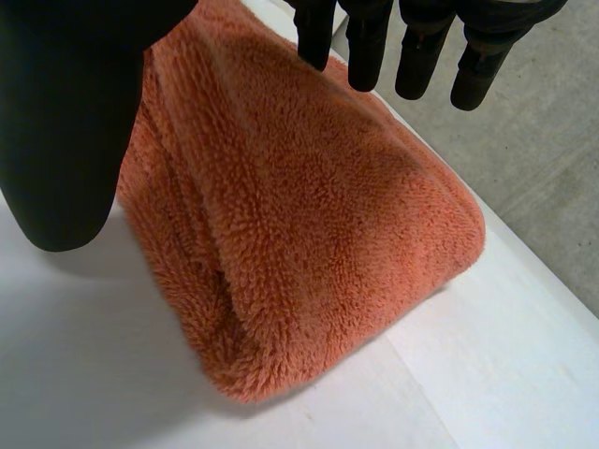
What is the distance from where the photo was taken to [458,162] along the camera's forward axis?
68.5 centimetres

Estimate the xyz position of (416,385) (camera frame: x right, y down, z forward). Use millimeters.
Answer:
(52, 71, 159)

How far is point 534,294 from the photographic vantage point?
38.3cm

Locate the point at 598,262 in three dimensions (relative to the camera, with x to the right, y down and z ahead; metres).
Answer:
(0.447, 0.061, 0.541)

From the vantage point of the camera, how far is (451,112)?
69.8cm

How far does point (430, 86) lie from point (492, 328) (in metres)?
0.603

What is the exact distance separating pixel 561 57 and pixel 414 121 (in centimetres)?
25.3

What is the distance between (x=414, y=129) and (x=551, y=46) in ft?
0.830

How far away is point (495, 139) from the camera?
644 mm

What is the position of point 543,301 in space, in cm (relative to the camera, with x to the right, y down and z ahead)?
(25.9, 8.4, 38.3)

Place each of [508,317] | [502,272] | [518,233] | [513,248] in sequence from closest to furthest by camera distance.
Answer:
[508,317]
[502,272]
[513,248]
[518,233]

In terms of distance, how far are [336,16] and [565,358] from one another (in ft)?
2.669

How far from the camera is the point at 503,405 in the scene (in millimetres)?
188

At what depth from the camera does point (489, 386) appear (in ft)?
0.631

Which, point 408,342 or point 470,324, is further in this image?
point 470,324

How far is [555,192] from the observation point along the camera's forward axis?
581mm

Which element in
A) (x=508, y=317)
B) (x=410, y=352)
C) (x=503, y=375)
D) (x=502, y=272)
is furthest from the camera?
(x=502, y=272)

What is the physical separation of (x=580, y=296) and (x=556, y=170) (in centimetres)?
19.7

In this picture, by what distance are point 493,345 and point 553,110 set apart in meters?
0.526

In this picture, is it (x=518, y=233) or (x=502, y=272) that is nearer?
(x=502, y=272)

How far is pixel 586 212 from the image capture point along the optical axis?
1.813 feet

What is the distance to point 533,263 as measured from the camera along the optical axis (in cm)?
51.3

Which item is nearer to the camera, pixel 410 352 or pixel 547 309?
pixel 410 352
